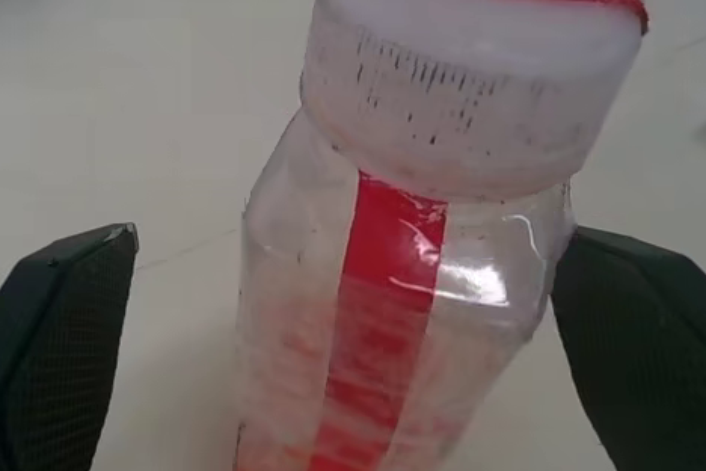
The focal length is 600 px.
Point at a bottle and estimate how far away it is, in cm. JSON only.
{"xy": [411, 221], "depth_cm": 7.8}
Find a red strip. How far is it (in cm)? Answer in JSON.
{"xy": [389, 270], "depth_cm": 7.6}
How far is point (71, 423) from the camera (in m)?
0.072
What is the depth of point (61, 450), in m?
0.069
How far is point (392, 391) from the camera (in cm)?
8.8
